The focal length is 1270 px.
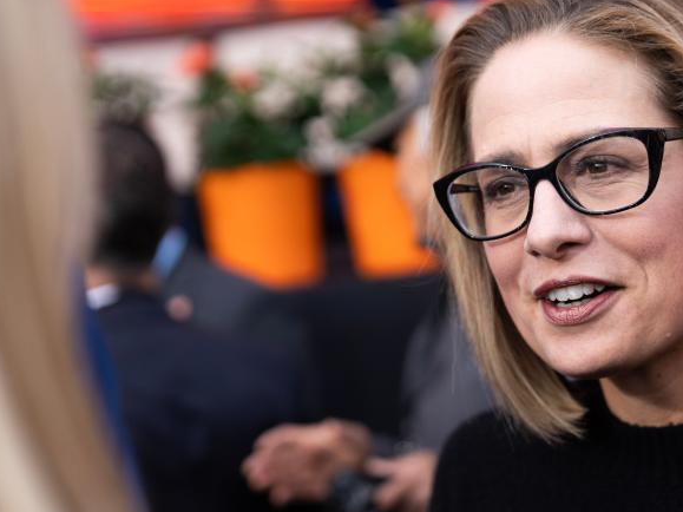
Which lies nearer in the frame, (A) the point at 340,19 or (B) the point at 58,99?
(B) the point at 58,99

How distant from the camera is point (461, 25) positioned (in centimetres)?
172

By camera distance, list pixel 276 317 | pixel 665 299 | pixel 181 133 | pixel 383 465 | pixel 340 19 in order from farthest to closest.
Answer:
pixel 181 133 > pixel 340 19 > pixel 276 317 > pixel 383 465 > pixel 665 299

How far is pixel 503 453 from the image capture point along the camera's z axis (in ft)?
5.82

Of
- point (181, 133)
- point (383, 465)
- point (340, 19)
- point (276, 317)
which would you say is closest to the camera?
point (383, 465)

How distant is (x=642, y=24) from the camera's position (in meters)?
1.51

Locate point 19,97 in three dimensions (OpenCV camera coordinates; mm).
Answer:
(-187, -93, 757)

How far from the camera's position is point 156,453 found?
8.52 ft

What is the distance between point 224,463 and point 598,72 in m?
1.42

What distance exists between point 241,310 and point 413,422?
1257mm

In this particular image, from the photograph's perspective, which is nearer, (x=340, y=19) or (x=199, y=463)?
(x=199, y=463)

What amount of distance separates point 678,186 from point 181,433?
1.41 m

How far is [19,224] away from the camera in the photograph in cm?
75

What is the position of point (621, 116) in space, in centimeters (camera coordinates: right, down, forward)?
(33, -17, 149)

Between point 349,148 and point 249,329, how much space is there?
645mm

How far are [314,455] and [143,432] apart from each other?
0.36 metres

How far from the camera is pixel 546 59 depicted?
1546 millimetres

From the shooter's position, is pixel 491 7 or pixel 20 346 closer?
pixel 20 346

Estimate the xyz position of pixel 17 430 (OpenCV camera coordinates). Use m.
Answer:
(-0.18, 0.10, 0.72)

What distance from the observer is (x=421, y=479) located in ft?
7.69

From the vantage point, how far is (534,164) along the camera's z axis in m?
1.52

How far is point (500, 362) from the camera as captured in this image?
69.1 inches

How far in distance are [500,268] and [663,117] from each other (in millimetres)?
280
